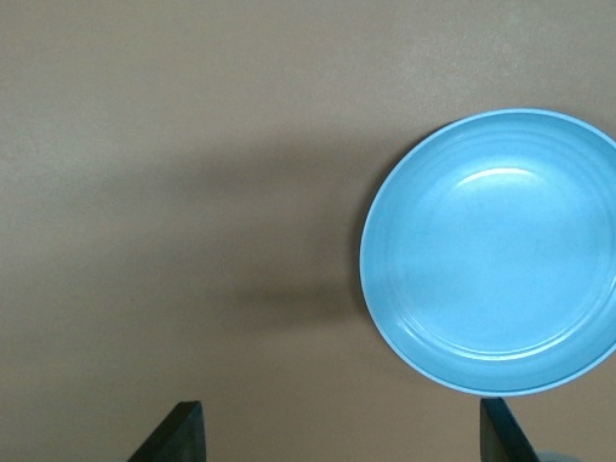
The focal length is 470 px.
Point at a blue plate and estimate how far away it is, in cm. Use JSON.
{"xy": [512, 241], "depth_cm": 32.3}
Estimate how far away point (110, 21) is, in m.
0.30
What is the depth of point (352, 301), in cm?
34.1
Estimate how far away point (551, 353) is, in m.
0.33
